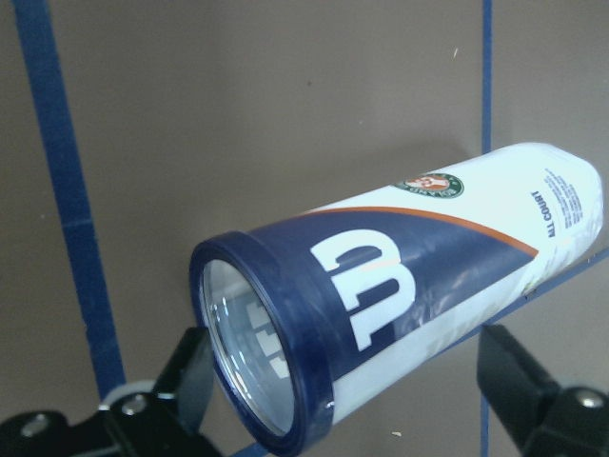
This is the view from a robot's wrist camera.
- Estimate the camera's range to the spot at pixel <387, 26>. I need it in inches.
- Looks like 8.9 in.
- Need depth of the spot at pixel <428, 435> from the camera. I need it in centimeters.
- It's about 29.5 cm away.
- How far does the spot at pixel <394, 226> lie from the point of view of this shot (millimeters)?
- It's 156 mm away.
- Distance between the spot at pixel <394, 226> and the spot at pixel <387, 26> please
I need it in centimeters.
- roughly 12.4 cm
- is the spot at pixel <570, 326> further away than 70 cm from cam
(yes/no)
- no
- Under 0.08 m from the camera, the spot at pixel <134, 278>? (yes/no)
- no
